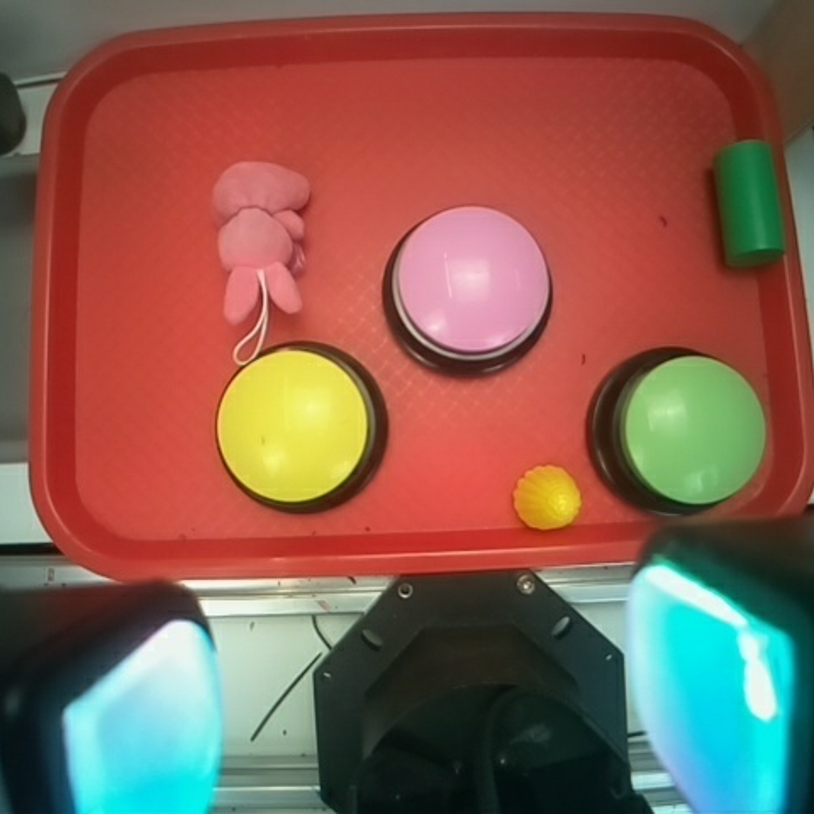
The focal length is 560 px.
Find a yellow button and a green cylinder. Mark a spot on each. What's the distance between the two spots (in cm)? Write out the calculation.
Yellow button: at (299, 424), depth ≈ 25.3 cm
Green cylinder: at (748, 200), depth ≈ 27.7 cm
Difference across the image ≈ 25.0 cm
Depth difference = 27.7 − 25.3 = 2.4 cm
Total distance = √(difference across the image² + depth difference²) = √(25.0² + 2.4²) = 25.1 cm
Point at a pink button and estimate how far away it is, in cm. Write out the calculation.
Pixel: (470, 285)
Edge pixels: (392, 284), (550, 284)
Apparent span = 550 − 392 = 158 px
Physical span ≈ 7.6 cm
Depth = focal length × physical span ÷ apparent span = 560 × 7.6 ÷ 158 = 26.9 cm
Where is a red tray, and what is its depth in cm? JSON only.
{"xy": [131, 492], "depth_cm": 28.3}
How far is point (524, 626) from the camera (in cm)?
26.4
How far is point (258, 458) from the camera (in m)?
0.25
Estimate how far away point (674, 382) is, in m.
0.26
